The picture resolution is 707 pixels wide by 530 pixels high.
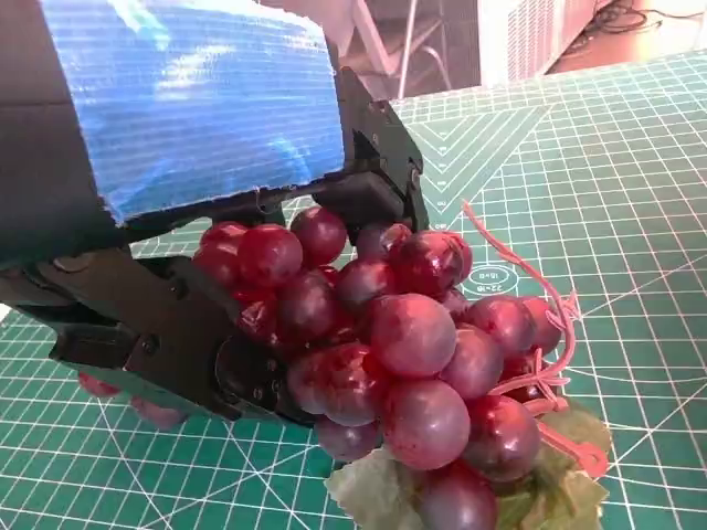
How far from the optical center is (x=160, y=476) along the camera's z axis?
156mm

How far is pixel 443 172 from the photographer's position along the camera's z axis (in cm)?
26.1

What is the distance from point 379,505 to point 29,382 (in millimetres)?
184

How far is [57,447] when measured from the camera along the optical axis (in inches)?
6.91

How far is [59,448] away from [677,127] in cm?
34.3

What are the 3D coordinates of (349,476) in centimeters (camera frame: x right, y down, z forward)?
(-0.1, 6.4, 13.2)

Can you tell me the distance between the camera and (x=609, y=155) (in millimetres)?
235

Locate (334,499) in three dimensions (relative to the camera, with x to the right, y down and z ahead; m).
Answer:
(-0.006, 0.073, 0.136)

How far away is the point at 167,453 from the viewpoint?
16.2 cm

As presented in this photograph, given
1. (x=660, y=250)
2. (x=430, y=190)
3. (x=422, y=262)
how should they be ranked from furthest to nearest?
(x=430, y=190) → (x=660, y=250) → (x=422, y=262)

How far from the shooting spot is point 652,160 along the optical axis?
0.223 meters

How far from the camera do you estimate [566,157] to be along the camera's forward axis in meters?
0.242

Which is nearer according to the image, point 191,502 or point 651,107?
point 191,502

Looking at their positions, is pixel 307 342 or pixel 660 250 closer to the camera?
pixel 307 342

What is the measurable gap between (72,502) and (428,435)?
144mm

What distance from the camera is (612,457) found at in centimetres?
12.6

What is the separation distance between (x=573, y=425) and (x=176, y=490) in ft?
0.434

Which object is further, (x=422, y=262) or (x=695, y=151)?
(x=695, y=151)

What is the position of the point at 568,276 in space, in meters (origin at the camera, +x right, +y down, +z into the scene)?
(0.090, 0.004, 0.180)

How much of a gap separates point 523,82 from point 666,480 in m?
0.293

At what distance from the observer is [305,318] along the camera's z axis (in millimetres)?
119

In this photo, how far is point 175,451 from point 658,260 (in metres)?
0.206

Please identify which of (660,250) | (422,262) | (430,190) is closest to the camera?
(422,262)
